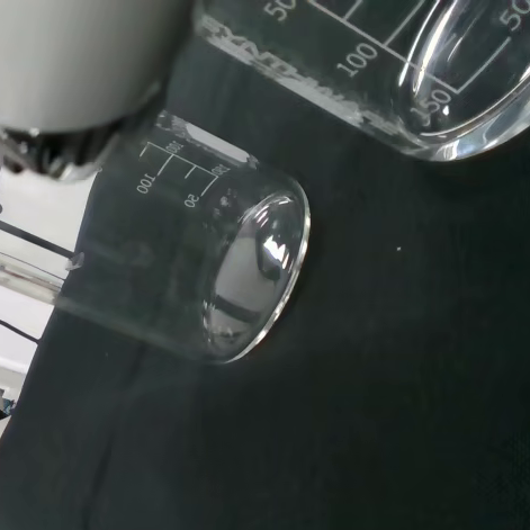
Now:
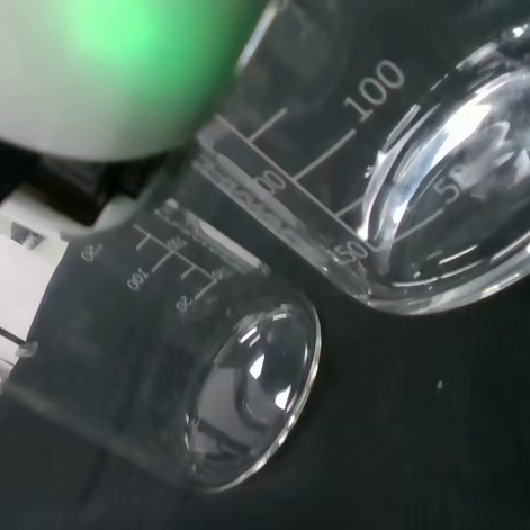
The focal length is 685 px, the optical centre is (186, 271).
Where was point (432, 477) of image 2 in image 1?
[388, 329]
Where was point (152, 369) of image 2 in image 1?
[168, 263]
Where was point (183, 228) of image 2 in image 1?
[177, 133]
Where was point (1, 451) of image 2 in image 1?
[64, 349]
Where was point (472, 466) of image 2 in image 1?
[417, 316]
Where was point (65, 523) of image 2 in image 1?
[118, 402]
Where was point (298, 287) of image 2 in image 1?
[292, 174]
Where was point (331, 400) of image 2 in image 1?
[316, 273]
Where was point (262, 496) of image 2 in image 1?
[264, 361]
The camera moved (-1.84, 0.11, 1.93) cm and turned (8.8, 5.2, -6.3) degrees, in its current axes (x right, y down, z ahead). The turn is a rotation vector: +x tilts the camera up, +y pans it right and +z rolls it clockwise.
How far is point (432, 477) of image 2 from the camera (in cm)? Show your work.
Match in image 1: (388, 329)
Lens distortion: small
With the camera's turn undone = (388, 329) rotated by (-8.8, -5.2, 6.3) degrees = (313, 453)
Parallax in x = 313 - 432 = -119 px
Pixels from centre = 313 - 186 = 127 px
Depth = (focal length * move right - pixels from centre * move ahead) / parallax = (685 * (-1.84) - 127 * 1.93) / (-119) = (-1260.4 - 245.11) / (-119) = -1505.51 / (-119) = 12.7 cm
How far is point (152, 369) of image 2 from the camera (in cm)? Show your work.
Match in image 1: (168, 263)
Lens distortion: small
With the camera's turn undone = (168, 263) rotated by (-8.8, -5.2, 6.3) degrees = (100, 364)
Parallax in x = 100 - 152 = -52 px
Pixels from centre = 100 - 186 = -86 px
Depth = (focal length * move right - pixels from centre * move ahead) / parallax = (685 * (-1.84) - (-86) * 1.93) / (-52) = (-1260.4 - (-165.98)) / (-52) = -1094.42 / (-52) = 21.0 cm
